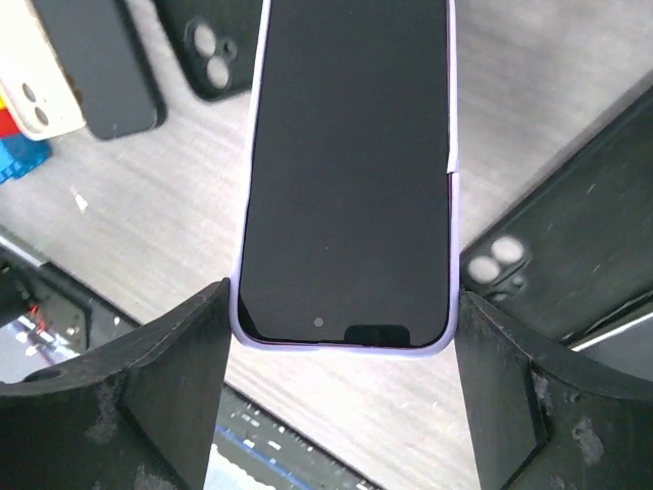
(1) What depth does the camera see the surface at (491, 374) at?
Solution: Around 10.5 cm
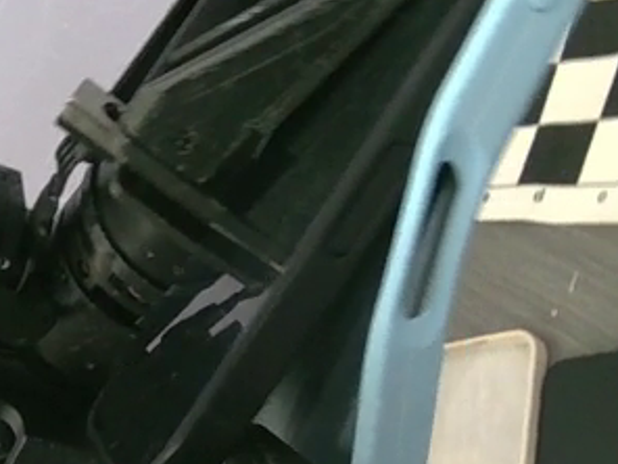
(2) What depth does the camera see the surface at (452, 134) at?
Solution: Around 12.6 cm
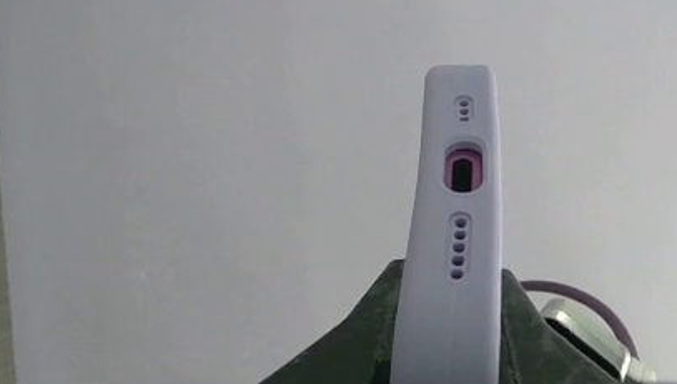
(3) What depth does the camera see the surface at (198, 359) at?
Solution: Around 87.8 cm
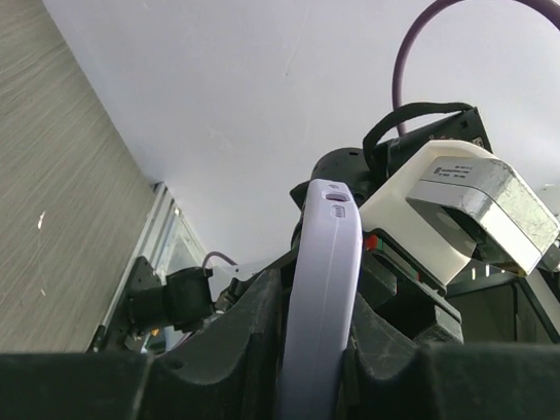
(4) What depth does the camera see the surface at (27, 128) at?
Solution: Around 58.1 cm
